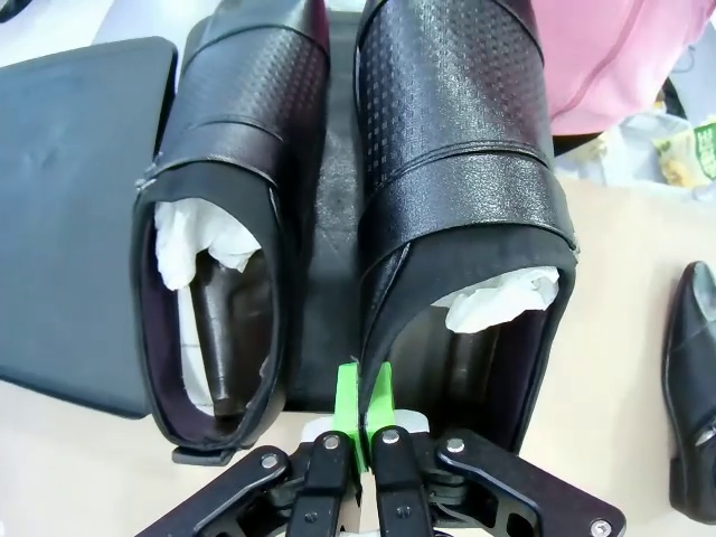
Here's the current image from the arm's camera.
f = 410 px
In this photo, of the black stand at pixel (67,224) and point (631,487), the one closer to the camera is the black stand at pixel (67,224).
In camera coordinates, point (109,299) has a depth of 0.226 m.
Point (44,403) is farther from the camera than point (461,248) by 0.180 m.
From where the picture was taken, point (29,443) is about 0.273 m away.
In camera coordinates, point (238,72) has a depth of 0.163 m.
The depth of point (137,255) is 0.158 m.
